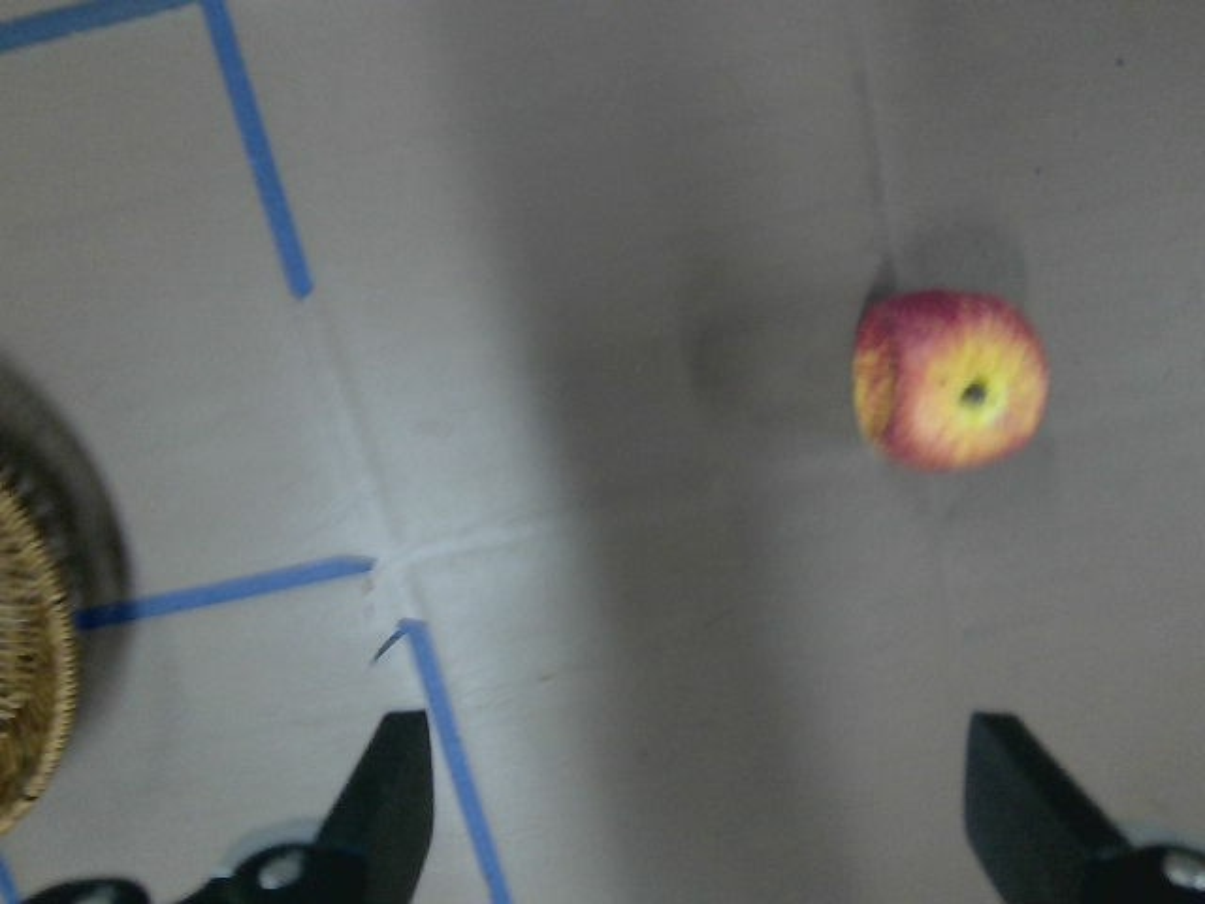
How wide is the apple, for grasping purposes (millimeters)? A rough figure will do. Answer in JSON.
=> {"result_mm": 71}
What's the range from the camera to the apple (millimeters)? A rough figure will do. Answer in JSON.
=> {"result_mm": 302}
